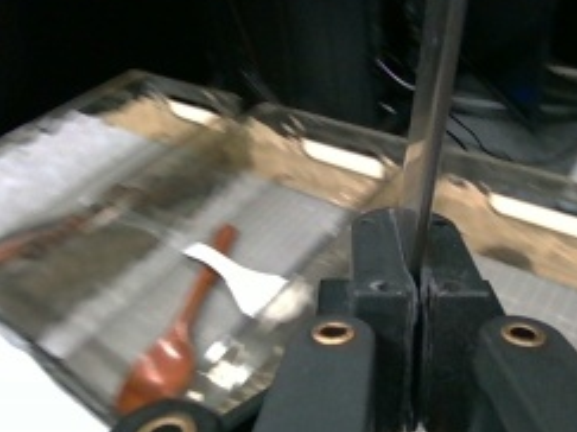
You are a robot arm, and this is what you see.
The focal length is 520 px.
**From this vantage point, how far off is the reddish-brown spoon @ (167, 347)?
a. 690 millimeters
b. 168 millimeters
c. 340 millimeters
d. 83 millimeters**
c.

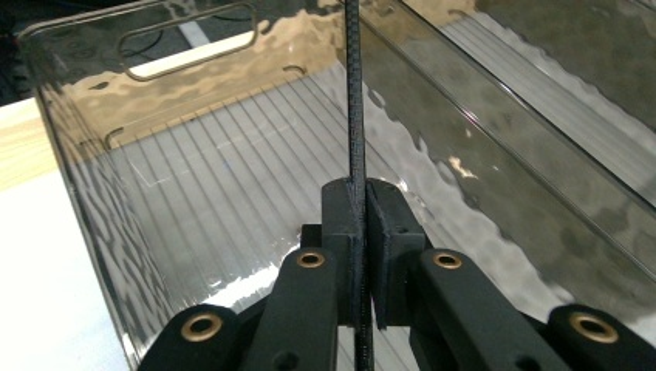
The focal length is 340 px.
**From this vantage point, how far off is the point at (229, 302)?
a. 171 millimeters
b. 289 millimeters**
a.

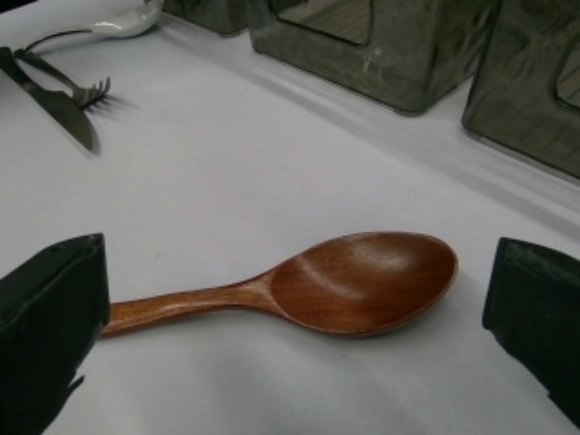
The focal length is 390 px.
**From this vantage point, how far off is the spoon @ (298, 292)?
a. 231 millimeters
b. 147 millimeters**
b.

